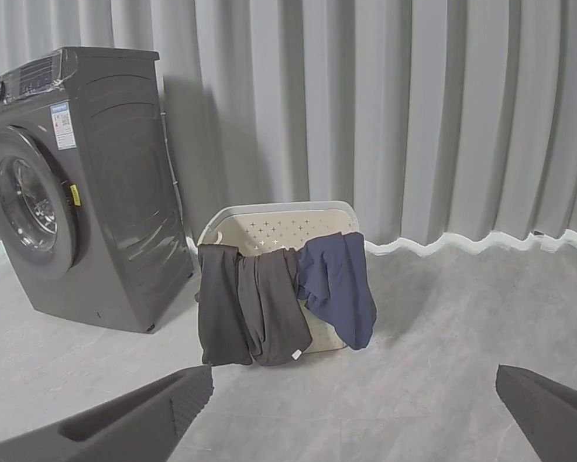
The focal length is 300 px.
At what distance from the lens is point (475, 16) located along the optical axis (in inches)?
31.50

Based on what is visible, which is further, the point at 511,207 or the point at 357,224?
the point at 511,207

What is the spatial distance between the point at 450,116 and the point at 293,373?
0.993 m

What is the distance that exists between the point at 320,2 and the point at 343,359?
111.5 cm

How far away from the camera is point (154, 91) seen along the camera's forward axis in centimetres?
93.5

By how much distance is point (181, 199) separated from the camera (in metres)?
1.212

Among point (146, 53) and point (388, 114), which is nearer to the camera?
point (146, 53)

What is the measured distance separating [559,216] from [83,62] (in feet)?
5.775

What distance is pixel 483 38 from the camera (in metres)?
0.817

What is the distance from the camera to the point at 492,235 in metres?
1.163

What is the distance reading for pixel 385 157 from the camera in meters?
1.062

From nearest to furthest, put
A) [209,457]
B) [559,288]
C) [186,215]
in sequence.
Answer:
[209,457] → [559,288] → [186,215]

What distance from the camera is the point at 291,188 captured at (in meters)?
1.175

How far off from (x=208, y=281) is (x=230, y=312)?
3.34 inches

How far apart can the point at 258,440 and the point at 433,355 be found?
1.602 feet

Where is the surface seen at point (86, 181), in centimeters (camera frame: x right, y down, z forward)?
(-50.7, -11.5, 70.3)

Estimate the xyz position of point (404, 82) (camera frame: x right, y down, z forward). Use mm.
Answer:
(400, -532, 963)

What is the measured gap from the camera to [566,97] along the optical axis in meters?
0.808

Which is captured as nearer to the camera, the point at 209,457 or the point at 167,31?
the point at 209,457

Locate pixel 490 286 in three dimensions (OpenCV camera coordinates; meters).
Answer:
(0.708, 0.206, 0.931)

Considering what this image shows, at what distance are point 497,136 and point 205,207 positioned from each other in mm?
1189

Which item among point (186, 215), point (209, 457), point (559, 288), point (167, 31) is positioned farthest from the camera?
point (186, 215)

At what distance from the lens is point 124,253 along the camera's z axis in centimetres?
84.6
